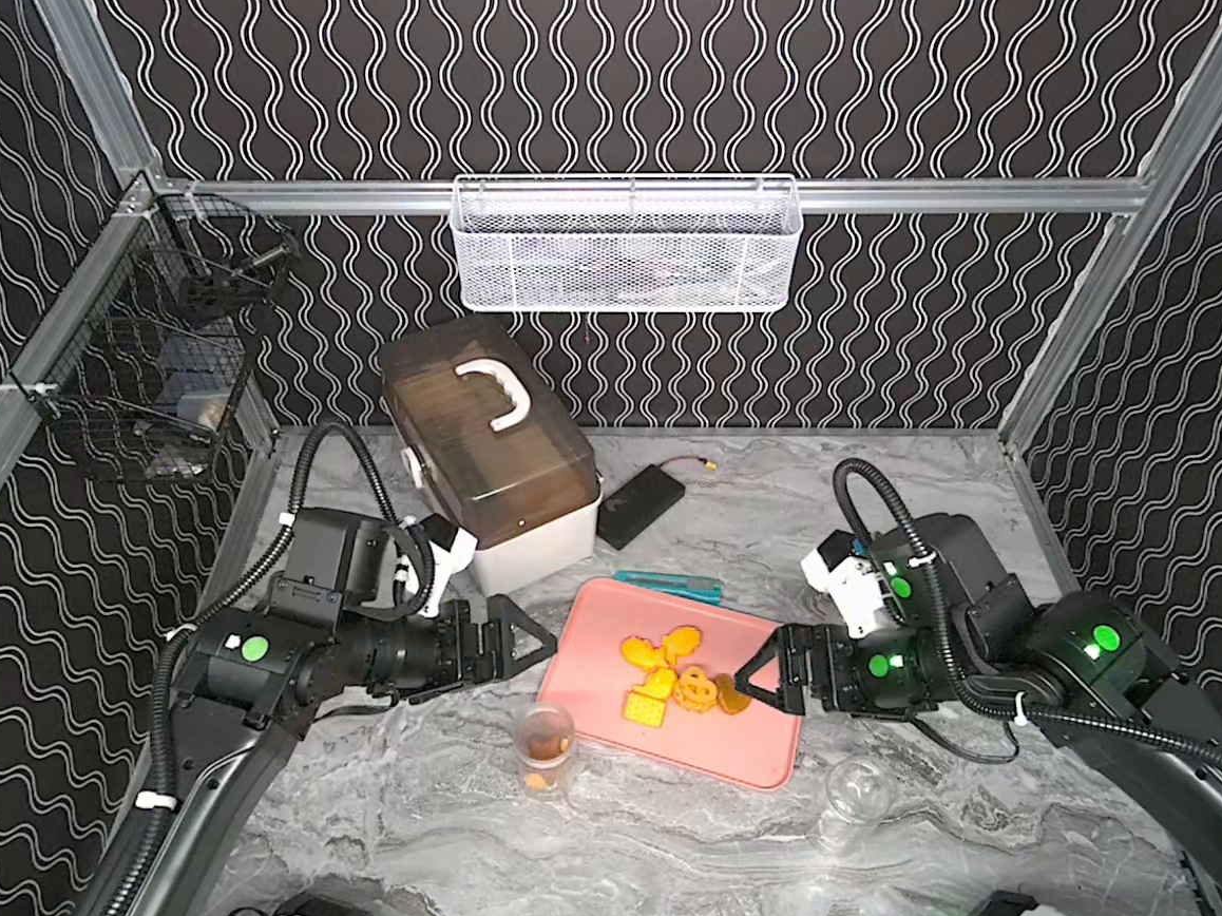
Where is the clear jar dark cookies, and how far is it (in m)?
(546, 740), 0.851 m
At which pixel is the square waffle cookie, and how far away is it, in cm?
(636, 707), 92.7 cm
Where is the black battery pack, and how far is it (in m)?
(646, 495), 1.122 m
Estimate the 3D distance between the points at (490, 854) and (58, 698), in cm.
47.1
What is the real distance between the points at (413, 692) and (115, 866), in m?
0.242
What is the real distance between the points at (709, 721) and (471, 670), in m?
0.418
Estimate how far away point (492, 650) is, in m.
0.592
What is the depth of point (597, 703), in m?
0.931
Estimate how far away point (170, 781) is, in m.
0.433
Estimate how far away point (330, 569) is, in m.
0.529
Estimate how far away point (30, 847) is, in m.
0.765
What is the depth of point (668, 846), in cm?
84.6
